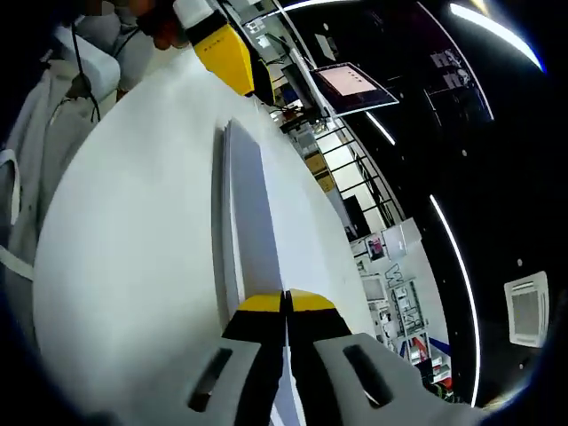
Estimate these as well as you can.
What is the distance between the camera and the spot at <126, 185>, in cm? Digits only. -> 7.0
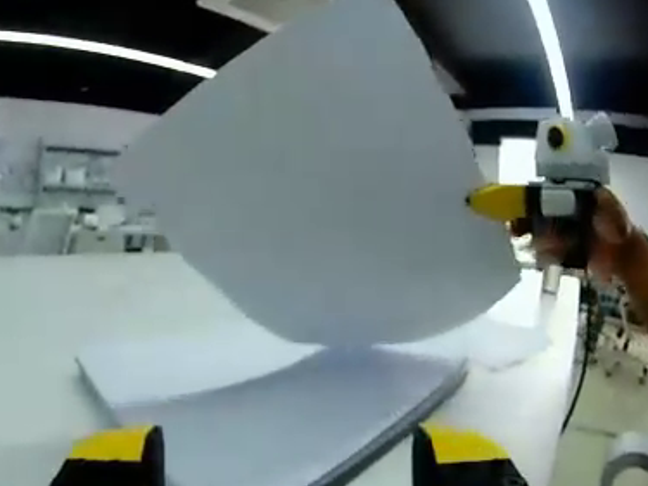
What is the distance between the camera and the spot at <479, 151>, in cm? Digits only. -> 571.4
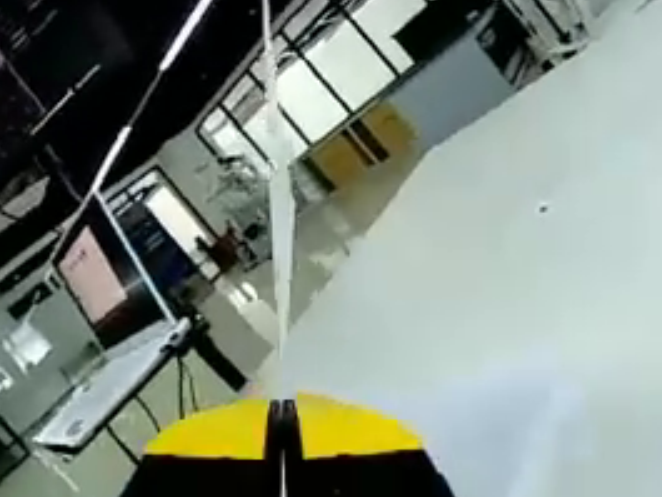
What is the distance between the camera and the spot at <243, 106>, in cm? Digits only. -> 571.7
